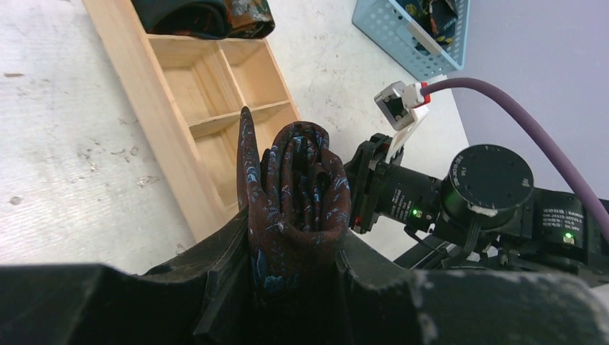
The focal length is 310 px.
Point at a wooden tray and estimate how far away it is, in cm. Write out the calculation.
Position in the image: (191, 78)
Edge pixels: (139, 121), (273, 58)
Size in pixels = √((273 − 139)² + (121 − 58)²) = 148 px
Physical size ≈ 14.9 cm
Distance = focal length × physical size ÷ size in pixels = 310 × 14.9 ÷ 148 = 31.2 cm
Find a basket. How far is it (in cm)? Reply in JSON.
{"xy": [383, 21], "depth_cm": 50.3}
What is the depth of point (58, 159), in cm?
27.7
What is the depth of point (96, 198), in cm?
28.8
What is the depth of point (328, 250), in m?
0.09
